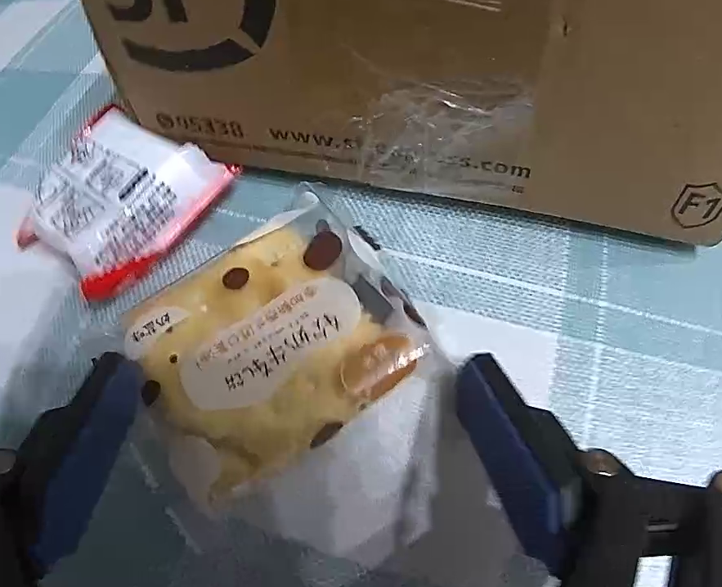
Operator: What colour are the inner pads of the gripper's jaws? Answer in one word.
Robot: Blue
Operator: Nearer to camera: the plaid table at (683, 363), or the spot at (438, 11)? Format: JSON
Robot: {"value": "spot at (438, 11)"}
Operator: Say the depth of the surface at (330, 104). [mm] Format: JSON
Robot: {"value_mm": 117}
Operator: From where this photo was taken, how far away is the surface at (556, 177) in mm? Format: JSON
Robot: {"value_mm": 121}
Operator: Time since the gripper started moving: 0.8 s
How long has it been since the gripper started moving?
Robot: It has been 0.8 s since the gripper started moving.
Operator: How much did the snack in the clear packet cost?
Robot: I can't tell the snack's price from the photo.
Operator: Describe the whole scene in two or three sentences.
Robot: Two black gripper jaws with coloured pads reach in from the bottom of the view, on either side of a clear packet holding a pale yellow snack. A smaller white and red packet lies nearby, and a brown cardboard box stands behind them. Everything rests on a checked cloth.
